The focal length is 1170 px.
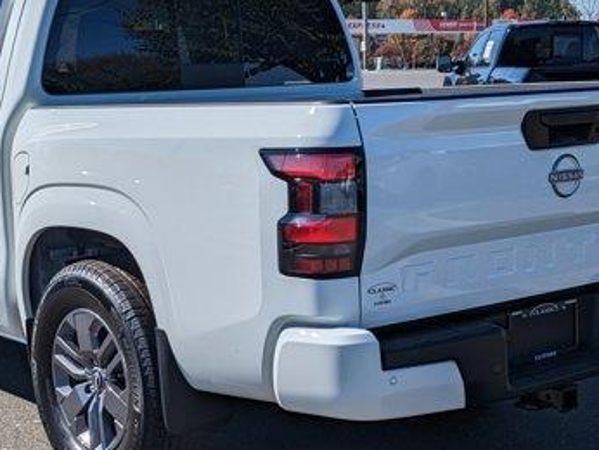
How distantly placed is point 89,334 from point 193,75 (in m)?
1.43

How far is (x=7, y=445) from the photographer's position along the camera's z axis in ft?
16.3

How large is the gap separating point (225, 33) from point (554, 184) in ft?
6.47

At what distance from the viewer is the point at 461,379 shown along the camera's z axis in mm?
3663

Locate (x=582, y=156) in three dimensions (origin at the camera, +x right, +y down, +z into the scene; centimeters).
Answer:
(97, -23, 407)

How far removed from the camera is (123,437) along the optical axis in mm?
4194

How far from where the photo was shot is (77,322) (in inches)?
173

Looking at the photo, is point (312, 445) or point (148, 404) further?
point (312, 445)

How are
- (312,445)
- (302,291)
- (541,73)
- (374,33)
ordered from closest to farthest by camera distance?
1. (302,291)
2. (312,445)
3. (541,73)
4. (374,33)

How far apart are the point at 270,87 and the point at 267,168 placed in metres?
1.96

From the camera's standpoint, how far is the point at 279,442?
16.7 feet

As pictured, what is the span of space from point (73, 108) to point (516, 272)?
1.73 metres

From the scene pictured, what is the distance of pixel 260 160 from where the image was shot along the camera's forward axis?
140 inches

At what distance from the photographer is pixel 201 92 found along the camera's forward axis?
5.21 m

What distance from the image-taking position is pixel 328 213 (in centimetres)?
348

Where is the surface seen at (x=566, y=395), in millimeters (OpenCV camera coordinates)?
(961, 614, 4252)

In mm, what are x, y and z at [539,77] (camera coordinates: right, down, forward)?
(2765, -1709, 13700)

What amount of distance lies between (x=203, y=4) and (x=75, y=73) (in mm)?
746

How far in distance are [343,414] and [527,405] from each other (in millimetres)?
1103

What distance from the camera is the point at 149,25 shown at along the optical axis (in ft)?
16.9

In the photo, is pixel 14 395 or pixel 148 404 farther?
pixel 14 395

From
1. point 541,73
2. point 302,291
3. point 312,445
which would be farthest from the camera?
point 541,73

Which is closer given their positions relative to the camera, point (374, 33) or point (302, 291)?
point (302, 291)
